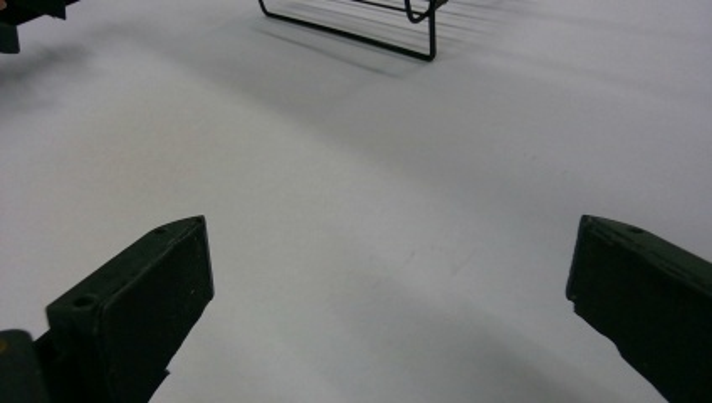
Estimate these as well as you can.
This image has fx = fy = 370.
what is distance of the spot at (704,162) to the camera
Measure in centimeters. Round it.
16 centimeters
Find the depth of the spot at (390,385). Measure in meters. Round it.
0.12 meters
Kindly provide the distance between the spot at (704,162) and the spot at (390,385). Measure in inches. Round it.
7 inches
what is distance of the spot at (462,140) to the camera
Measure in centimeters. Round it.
20 centimeters
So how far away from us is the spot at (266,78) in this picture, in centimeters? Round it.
28 centimeters
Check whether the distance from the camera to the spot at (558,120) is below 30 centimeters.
yes
